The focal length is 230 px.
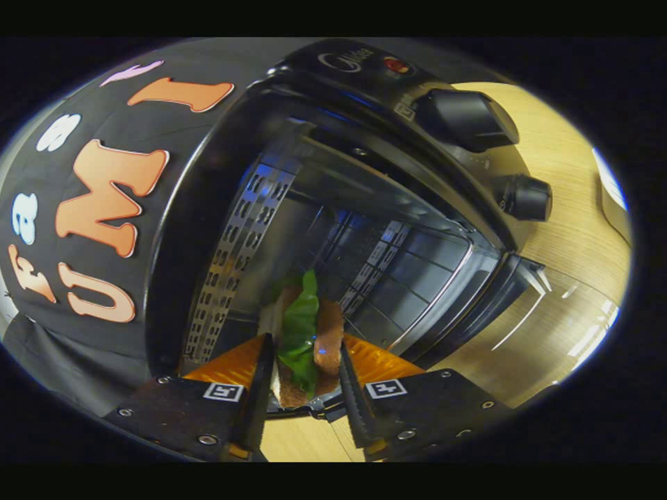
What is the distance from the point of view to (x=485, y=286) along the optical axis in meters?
0.142

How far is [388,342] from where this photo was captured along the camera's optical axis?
20.7 centimetres

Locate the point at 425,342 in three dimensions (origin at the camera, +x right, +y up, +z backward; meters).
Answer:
(0.082, -0.089, -0.170)

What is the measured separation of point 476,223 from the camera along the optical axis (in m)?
0.121

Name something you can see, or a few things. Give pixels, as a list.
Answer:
- glass door (534, 309)
- black toaster oven (336, 76)
- light wooden table (565, 167)
- sandwich (300, 321)

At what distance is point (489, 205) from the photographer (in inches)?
3.86

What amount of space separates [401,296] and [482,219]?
4.93 inches

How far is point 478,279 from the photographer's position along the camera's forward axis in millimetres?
149

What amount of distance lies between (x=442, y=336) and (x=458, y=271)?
6.1cm

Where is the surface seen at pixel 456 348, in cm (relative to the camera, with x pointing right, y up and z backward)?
(10.5, -8.9, -15.1)

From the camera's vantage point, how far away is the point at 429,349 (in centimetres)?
16.5

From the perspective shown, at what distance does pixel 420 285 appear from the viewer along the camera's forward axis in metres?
0.200

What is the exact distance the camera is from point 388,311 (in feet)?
0.727
